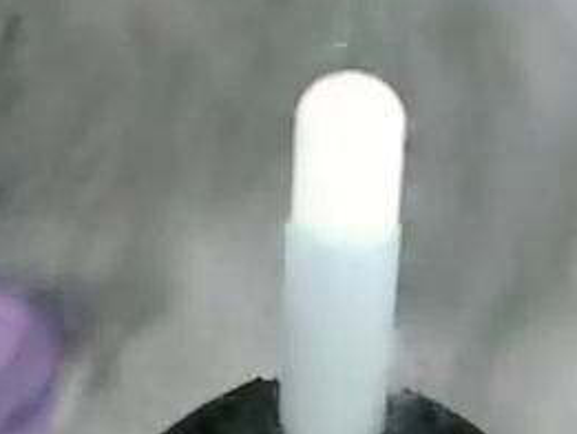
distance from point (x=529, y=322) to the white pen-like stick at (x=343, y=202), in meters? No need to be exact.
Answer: 0.05
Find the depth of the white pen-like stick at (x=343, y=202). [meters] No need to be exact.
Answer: 0.11
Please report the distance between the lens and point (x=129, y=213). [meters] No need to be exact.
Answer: 0.15
